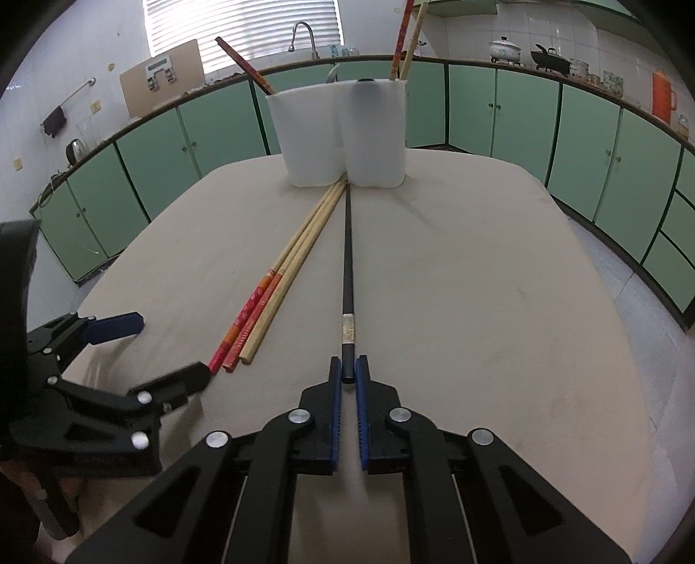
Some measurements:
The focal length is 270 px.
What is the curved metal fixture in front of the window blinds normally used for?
Running water at a sink
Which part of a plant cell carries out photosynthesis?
The chloroplast
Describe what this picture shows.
A robot gripper reaches over a pale table with chopsticks and white containers on it, in a kitchen with green cabinets, while part of another gripper shows at the left.
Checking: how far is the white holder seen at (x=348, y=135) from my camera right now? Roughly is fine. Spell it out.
two hundred forty millimetres
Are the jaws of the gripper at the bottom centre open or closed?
They are nearly closed, with only a narrow gap between them.
